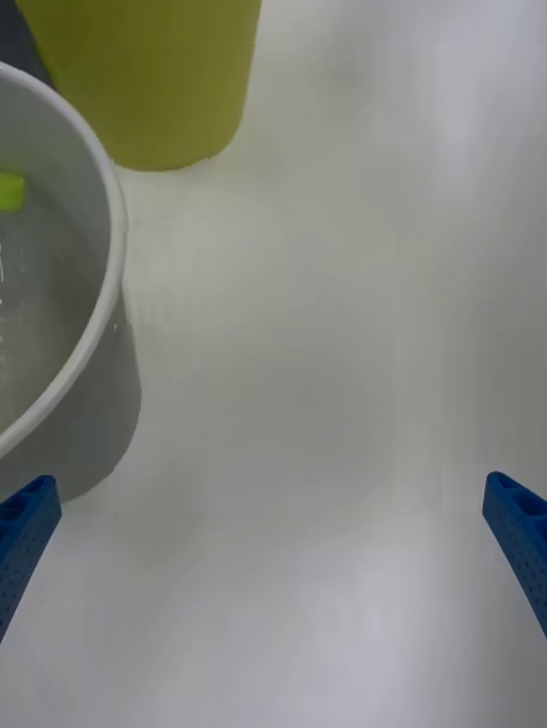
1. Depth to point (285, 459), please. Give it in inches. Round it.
About 17 in
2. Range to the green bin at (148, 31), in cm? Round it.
About 35 cm
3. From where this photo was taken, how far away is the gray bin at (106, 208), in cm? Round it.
About 23 cm
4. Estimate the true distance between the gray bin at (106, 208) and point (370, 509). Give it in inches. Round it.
About 11 in
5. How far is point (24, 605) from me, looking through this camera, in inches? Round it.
About 15 in
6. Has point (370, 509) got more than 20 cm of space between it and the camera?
Yes
